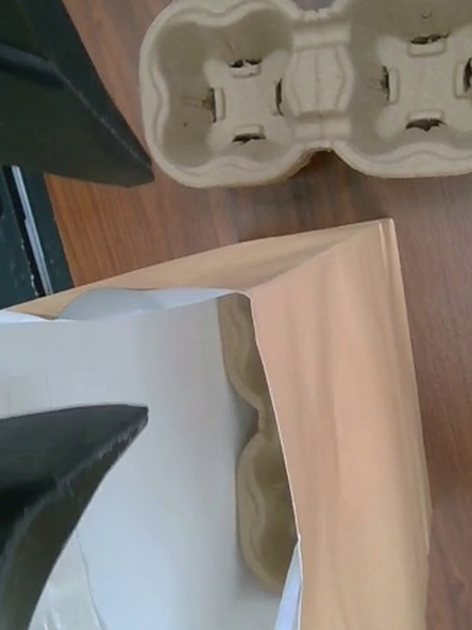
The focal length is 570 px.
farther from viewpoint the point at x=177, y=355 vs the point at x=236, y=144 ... The point at x=236, y=144
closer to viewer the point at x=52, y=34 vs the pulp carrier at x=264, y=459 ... The point at x=52, y=34
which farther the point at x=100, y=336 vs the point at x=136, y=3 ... The point at x=136, y=3
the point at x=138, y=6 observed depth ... 0.40 metres
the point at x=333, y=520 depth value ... 0.17 metres
